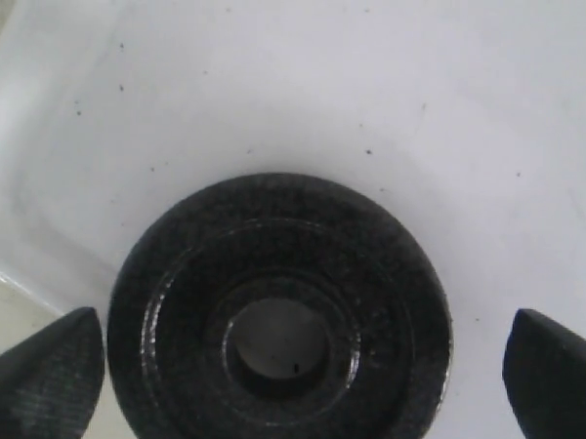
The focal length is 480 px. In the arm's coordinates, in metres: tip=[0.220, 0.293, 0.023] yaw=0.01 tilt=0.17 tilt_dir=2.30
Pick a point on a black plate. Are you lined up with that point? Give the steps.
Black plate: pixel (281, 331)
Where the gripper would land: (311, 322)
Error right in the picture ≈ -0.010 m
Error up in the picture ≈ -0.009 m
Picture right, in the arm's axes = (cos(yaw), sin(yaw)) = (cos(0.01), sin(0.01)) = (1.000, 0.010)
Picture up, in the arm's axes = (-sin(yaw), cos(yaw)) = (-0.010, 1.000)
Move = error right * picture right + error up * picture up = -0.010 * (1.000, 0.010) + (-0.009) * (-0.010, 1.000) = (-0.010, -0.009) m
Target = tip + move = (0.220, 0.293) + (-0.010, -0.009) = (0.210, 0.284) m
Length of the move = sqrt((-0.010)^2 + (-0.009)^2) = 0.013 m
Lined up (within 0.02 m)? 0.013 < 0.02, so yes
